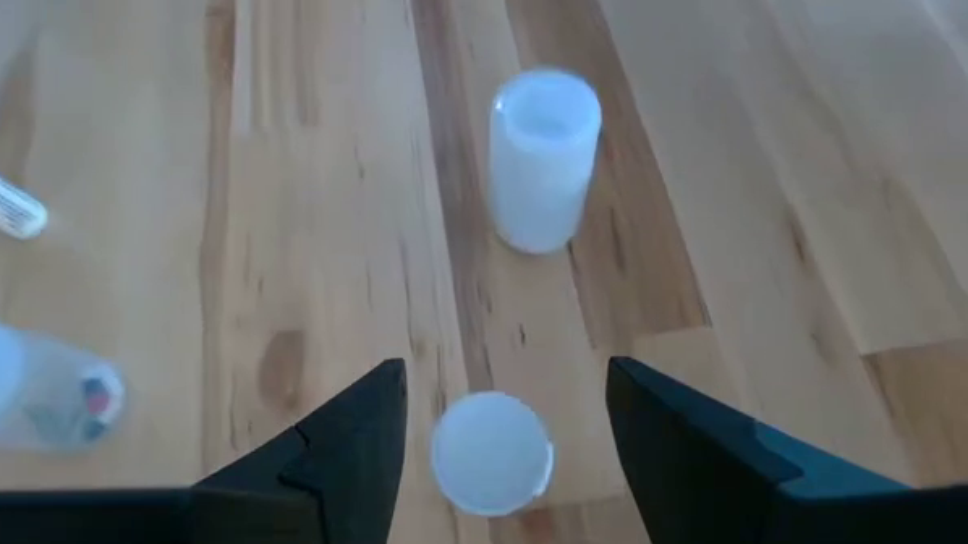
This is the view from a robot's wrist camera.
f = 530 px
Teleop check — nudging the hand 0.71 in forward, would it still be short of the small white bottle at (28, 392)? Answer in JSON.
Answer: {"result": true}
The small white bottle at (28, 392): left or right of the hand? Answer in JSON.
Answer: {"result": "left"}
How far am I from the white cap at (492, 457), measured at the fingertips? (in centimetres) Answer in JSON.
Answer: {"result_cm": 1.9}
